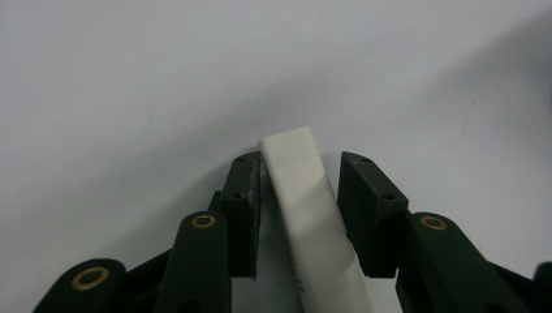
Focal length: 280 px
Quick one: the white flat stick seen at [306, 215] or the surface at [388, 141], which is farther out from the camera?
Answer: surface at [388, 141]
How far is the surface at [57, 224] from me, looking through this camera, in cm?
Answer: 10.7
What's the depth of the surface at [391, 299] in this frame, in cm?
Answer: 10.2
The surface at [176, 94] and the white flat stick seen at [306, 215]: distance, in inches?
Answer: 3.2
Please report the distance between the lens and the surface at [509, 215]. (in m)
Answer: 0.122
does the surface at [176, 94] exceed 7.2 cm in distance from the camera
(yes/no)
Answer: Yes
